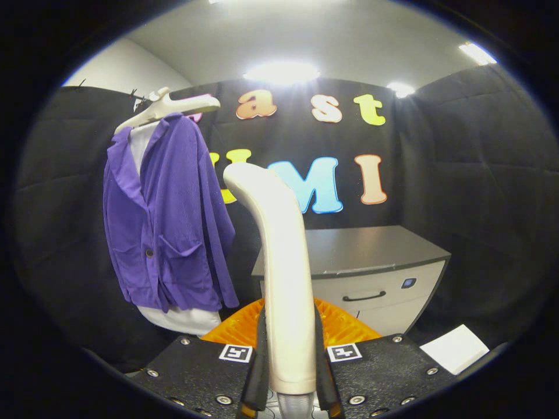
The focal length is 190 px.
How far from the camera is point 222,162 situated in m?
0.929

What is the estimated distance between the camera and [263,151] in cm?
93.1

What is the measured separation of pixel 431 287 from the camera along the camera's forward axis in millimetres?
363

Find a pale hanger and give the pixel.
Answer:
[167, 107]

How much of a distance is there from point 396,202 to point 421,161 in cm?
31.1

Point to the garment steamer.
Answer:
(280, 273)

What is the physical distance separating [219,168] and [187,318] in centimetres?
78.8

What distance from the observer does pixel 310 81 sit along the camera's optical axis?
0.926 m

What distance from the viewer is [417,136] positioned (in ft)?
2.600

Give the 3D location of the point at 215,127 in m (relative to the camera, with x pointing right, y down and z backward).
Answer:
(-0.358, -0.521, -0.921)

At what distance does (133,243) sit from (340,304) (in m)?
0.570

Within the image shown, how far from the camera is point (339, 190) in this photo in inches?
36.64

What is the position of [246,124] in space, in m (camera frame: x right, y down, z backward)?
(-0.185, -0.524, -0.928)

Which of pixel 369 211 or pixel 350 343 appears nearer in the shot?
pixel 350 343

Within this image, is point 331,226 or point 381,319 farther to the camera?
point 331,226

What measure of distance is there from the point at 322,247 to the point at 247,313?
0.430 m

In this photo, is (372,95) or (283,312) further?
(372,95)

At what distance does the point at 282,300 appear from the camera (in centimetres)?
10.0

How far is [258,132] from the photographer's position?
92.9cm
